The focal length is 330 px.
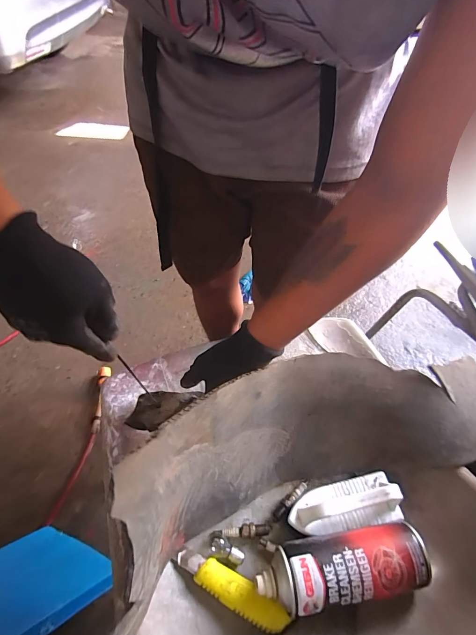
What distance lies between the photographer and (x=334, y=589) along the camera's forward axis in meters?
0.335

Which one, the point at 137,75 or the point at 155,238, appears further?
the point at 155,238

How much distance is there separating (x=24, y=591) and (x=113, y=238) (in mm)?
1234

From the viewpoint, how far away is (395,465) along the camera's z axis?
1.497ft

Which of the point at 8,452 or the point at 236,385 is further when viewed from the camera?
the point at 8,452

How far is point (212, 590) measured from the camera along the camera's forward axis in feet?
1.211

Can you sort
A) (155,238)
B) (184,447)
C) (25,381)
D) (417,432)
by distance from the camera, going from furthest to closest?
(155,238), (25,381), (417,432), (184,447)

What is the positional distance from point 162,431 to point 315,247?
0.229 meters

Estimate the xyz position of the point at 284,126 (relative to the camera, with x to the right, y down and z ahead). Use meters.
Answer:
(0.054, -0.223, 0.385)

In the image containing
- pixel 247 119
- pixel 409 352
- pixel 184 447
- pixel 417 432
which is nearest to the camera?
pixel 184 447

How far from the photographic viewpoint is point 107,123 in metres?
2.094

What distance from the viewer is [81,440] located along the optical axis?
879 millimetres

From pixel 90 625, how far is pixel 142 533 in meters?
0.633

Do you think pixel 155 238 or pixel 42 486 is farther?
pixel 155 238

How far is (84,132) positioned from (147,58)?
205.4cm

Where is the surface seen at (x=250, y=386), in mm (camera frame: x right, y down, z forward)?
(16, 84, 399)

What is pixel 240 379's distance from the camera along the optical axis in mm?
382

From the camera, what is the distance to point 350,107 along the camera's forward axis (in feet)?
1.215

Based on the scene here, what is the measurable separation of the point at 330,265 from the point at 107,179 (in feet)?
5.536

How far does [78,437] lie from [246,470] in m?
0.649

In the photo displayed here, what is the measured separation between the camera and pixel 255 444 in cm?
42.4

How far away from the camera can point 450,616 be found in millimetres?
330

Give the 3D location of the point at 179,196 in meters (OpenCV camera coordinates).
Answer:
(-0.085, -0.175, 0.478)
